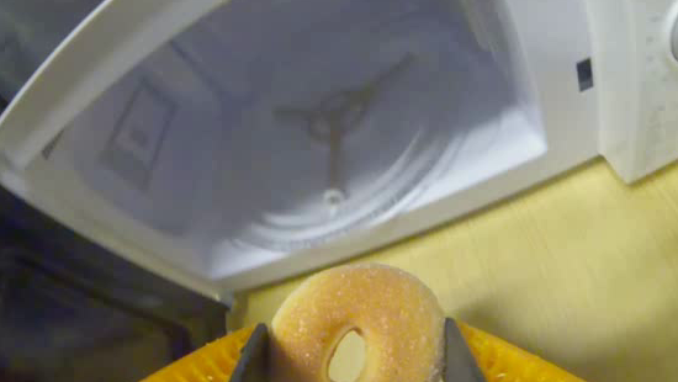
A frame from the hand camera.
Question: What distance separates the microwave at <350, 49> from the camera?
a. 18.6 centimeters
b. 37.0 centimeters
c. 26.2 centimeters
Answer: b

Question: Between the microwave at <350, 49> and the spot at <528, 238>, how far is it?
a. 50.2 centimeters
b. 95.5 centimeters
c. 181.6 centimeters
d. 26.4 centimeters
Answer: d

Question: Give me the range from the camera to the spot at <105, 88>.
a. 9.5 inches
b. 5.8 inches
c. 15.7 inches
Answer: b

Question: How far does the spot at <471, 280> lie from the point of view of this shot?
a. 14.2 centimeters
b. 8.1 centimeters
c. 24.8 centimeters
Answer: c

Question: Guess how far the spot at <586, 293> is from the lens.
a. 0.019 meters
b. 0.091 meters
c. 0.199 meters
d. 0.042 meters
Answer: c

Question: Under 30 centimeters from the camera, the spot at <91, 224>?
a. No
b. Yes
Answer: b

